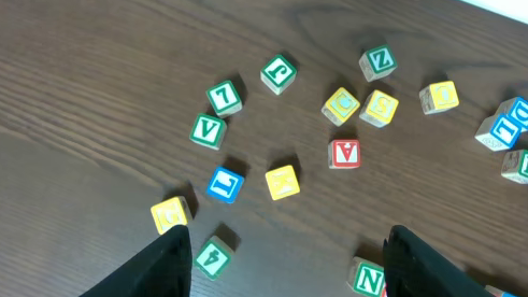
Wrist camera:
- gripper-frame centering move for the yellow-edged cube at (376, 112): Right by 10 cm, then down by 9 cm
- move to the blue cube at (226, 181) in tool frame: Left by 6 cm, then down by 15 cm, then forward by 23 cm
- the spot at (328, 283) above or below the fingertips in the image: Below
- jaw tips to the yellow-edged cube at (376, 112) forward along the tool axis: 29 cm
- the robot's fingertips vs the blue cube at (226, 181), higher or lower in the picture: Lower
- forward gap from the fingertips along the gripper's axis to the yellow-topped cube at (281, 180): 23 cm
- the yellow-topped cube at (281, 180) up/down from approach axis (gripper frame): Down by 15 cm
